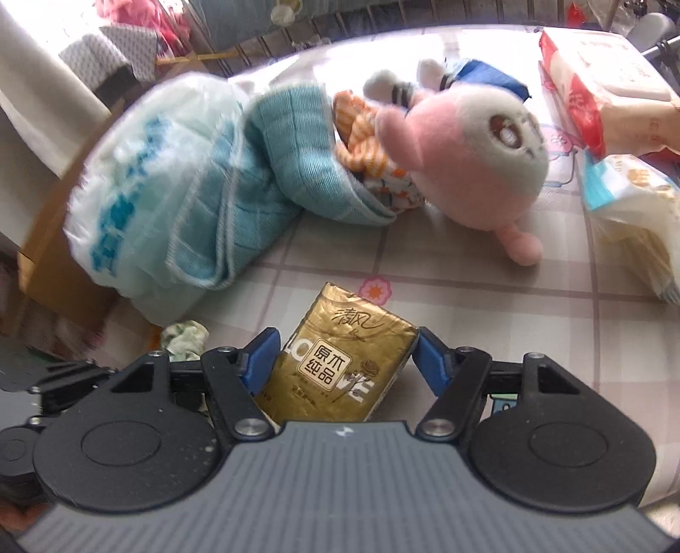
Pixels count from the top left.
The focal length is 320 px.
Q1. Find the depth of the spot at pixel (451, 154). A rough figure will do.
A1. That's 14 centimetres.

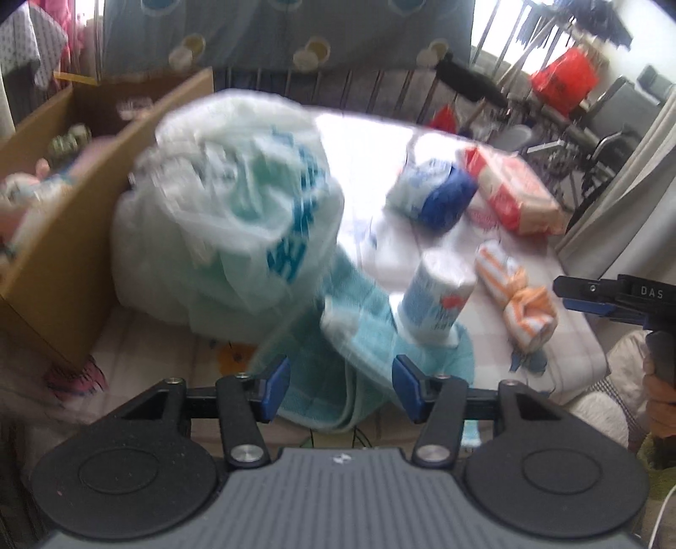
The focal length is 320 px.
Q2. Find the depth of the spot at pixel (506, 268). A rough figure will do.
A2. That's 32 centimetres.

